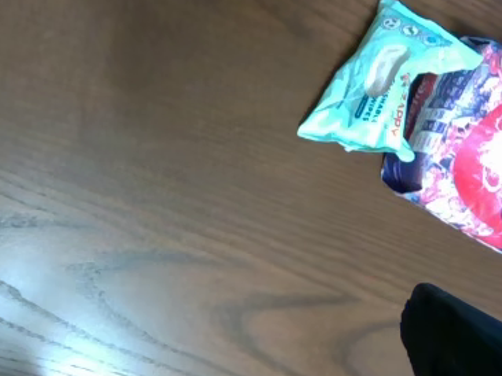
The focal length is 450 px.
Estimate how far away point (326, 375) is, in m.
0.354
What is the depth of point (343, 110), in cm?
33.2
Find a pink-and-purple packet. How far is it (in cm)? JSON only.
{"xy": [498, 135], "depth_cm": 30.9}
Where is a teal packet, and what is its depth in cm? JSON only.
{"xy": [407, 48], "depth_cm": 31.8}
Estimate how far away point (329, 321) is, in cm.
35.3
